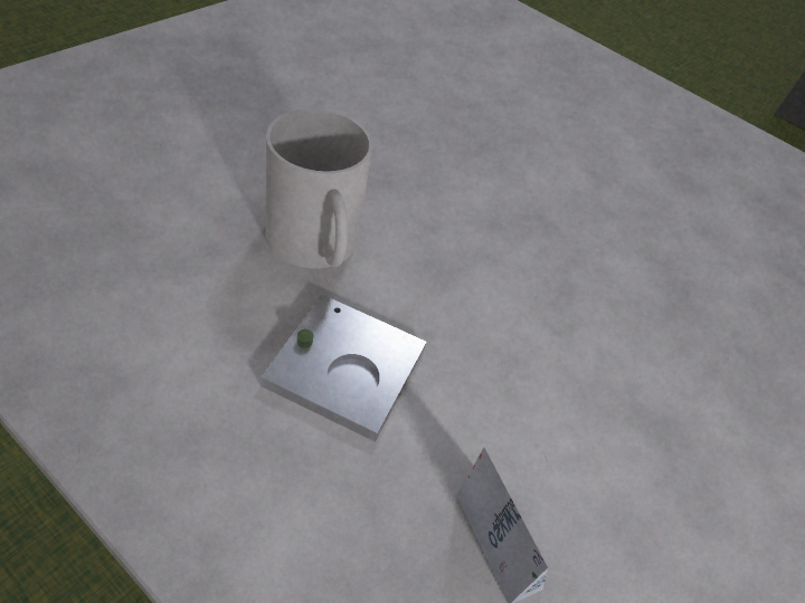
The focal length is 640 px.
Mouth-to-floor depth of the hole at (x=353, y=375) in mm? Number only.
7
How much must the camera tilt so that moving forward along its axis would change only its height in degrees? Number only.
41
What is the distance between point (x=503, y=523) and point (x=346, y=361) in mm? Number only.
187
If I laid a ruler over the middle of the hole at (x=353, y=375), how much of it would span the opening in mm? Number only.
42
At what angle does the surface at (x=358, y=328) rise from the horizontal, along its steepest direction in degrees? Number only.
0
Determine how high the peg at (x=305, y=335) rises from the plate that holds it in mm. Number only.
8
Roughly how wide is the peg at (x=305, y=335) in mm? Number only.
13
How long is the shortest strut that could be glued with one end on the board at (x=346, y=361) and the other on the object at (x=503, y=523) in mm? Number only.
73
